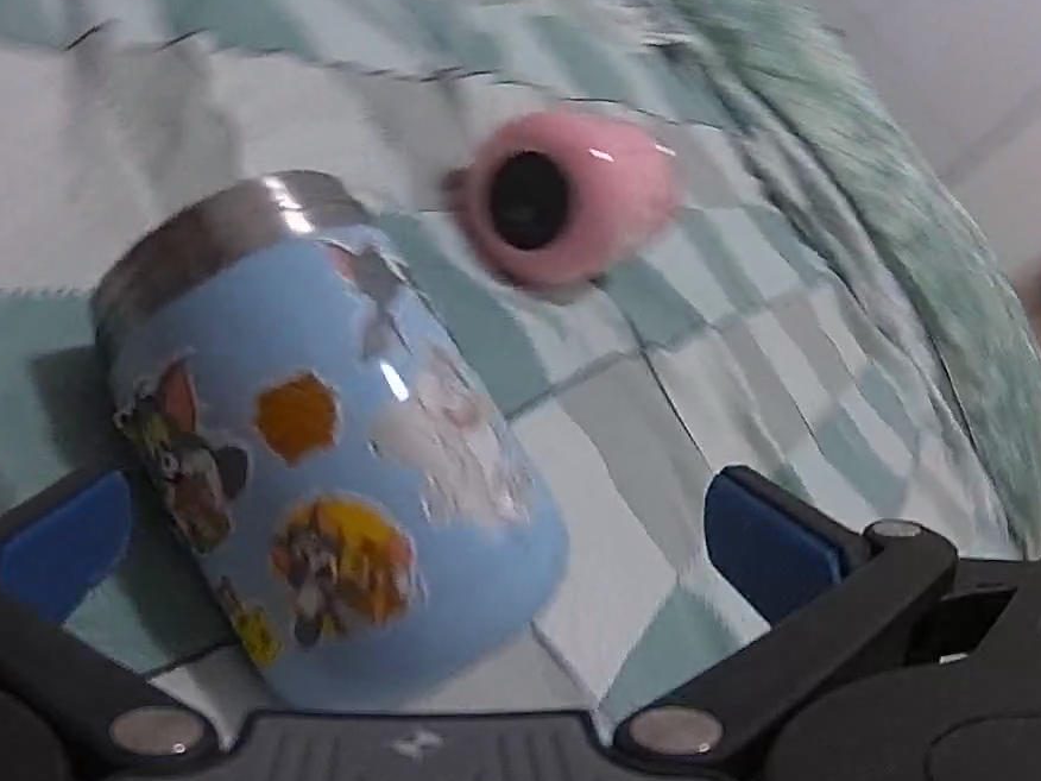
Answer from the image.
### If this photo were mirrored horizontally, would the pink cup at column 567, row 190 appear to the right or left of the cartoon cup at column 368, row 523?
left

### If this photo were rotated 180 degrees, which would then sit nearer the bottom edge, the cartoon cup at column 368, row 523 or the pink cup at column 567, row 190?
the pink cup

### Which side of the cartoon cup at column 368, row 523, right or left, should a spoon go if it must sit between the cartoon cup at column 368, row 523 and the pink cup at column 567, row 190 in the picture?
right

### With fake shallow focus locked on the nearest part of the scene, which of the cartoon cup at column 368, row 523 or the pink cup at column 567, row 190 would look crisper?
the cartoon cup

